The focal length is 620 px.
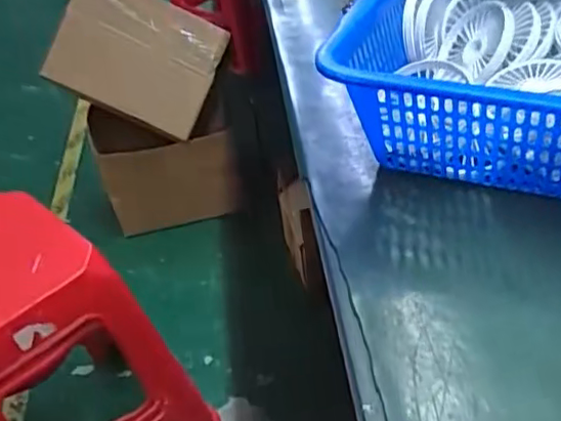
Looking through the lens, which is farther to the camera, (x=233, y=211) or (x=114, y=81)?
(x=233, y=211)

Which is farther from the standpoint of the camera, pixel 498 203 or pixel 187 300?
pixel 187 300

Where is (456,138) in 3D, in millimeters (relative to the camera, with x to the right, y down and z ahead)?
(141, -57, 487)

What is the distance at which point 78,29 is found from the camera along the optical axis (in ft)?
4.521

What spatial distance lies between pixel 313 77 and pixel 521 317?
36.9 cm

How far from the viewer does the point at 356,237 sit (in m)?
0.490

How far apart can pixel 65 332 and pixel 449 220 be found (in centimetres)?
58.3

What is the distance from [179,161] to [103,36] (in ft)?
0.972

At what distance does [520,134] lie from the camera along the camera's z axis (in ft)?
1.479

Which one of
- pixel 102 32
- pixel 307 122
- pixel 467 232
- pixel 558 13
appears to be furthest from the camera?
pixel 102 32

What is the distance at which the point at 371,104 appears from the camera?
1.586ft

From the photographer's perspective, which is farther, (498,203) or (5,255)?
(5,255)

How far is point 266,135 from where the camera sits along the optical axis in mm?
1419

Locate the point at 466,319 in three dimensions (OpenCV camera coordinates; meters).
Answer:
(0.128, 0.075, 0.408)

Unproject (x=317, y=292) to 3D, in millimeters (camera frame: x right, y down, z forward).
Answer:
(84, 182, 1357)

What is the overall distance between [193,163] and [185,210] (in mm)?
193

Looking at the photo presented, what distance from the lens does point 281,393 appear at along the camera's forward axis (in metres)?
1.208

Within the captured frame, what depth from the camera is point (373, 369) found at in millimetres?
394

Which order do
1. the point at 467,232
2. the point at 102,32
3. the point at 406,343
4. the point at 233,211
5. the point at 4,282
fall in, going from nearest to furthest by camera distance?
the point at 406,343, the point at 467,232, the point at 4,282, the point at 102,32, the point at 233,211

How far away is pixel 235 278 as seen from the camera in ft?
4.866

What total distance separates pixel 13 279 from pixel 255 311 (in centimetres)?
64.7

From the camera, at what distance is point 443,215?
0.489m

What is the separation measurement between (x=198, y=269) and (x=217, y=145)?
29.5 cm
